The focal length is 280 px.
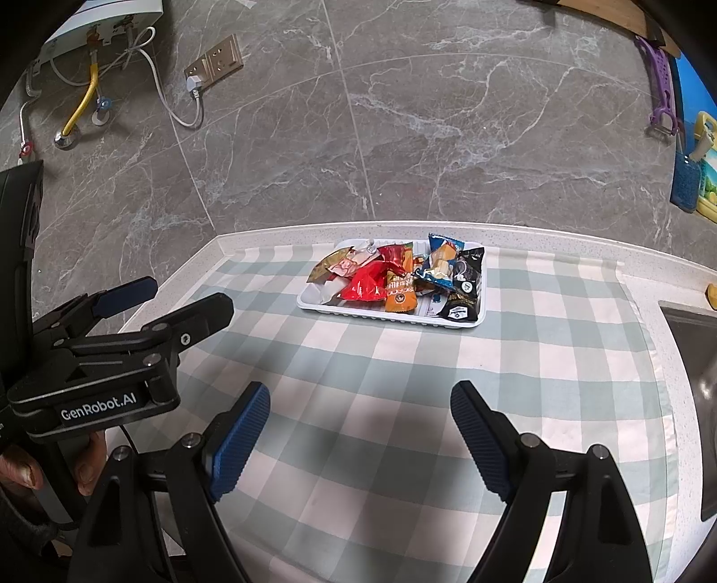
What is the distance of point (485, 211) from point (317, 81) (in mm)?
367

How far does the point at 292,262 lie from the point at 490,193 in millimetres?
414

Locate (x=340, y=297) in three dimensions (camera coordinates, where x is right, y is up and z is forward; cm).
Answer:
(-2.7, 1.6, 37.9)

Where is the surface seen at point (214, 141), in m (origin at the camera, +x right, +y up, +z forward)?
(-0.327, 0.378, 0.469)

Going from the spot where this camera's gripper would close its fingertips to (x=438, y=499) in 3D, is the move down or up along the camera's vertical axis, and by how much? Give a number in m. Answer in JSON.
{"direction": "down", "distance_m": 0.137}

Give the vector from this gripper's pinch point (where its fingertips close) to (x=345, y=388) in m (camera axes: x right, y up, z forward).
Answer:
(-0.018, -0.057, 0.184)

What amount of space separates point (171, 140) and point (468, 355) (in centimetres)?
77.4

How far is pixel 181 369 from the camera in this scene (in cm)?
39.0

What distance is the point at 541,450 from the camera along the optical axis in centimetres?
6.4

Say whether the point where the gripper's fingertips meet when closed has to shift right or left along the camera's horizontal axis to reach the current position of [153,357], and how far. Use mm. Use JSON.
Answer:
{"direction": "left", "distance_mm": 70}

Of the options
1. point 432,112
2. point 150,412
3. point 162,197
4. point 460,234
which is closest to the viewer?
point 150,412

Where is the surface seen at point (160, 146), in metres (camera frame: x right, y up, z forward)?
(-0.477, 0.388, 0.437)

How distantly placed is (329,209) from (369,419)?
405 mm

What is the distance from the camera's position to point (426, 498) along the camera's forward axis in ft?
0.658

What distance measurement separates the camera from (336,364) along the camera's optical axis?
0.343m

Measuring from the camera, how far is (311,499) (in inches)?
8.57

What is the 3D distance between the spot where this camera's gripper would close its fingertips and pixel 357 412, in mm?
175

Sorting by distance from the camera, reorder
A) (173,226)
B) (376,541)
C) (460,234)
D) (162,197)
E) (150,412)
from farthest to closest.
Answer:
1. (173,226)
2. (162,197)
3. (460,234)
4. (376,541)
5. (150,412)

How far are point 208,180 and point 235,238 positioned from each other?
174 mm

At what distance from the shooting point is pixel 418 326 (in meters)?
0.361

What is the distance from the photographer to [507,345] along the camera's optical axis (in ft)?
1.002

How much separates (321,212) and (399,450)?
45.7cm

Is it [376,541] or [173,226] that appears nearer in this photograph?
[376,541]

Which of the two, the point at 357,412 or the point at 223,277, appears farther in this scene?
the point at 223,277

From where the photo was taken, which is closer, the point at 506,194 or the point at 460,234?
the point at 506,194

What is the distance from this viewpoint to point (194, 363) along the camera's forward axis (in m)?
0.392

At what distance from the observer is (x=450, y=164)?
38.2cm
